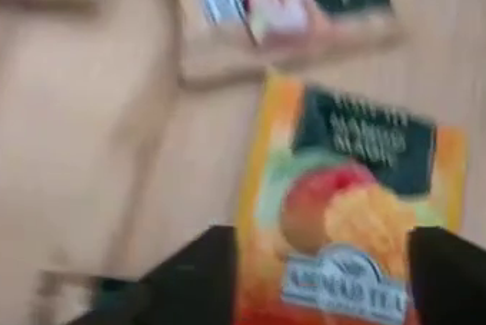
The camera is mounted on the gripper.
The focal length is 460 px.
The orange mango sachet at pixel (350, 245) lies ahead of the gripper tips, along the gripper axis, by 12 mm.
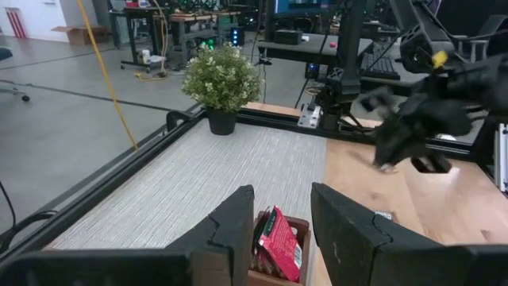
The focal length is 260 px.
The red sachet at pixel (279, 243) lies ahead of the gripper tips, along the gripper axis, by 133 mm.
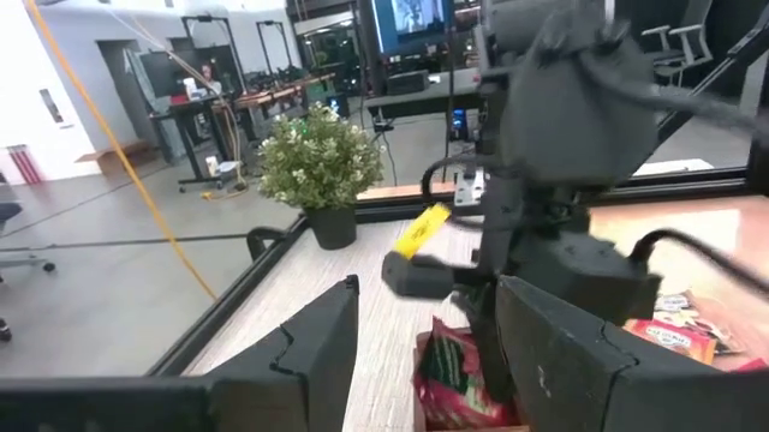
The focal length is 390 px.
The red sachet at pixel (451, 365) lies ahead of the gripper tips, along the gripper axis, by 121 mm.
